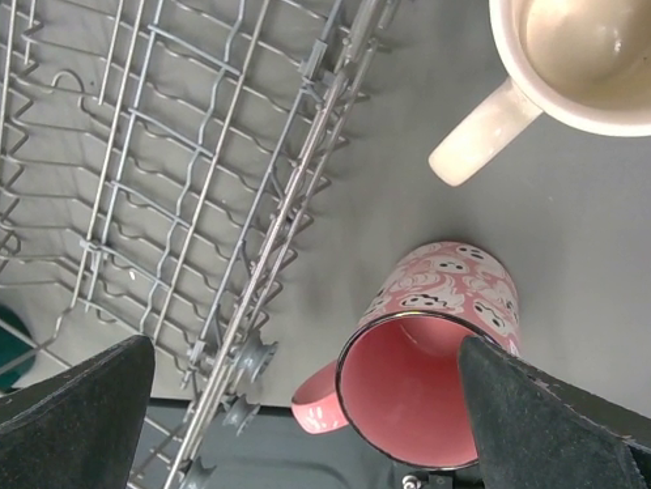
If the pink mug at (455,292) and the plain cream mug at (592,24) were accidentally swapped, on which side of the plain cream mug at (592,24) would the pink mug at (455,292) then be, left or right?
right
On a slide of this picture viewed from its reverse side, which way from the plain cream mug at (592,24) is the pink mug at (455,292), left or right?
right
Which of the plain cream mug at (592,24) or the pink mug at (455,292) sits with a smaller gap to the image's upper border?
the plain cream mug
